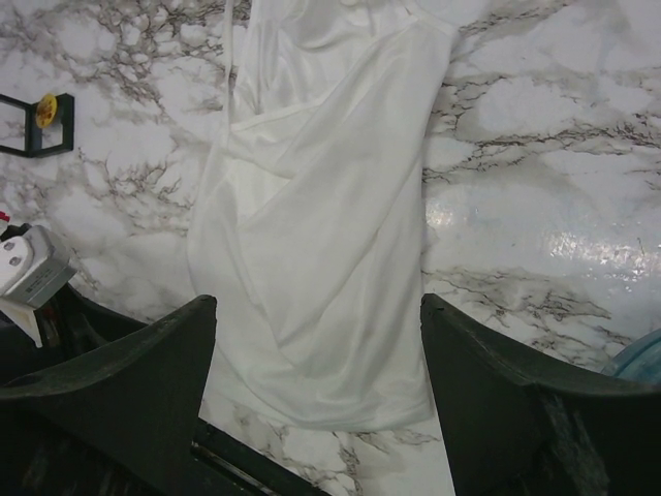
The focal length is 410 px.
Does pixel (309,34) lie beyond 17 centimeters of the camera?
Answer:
yep
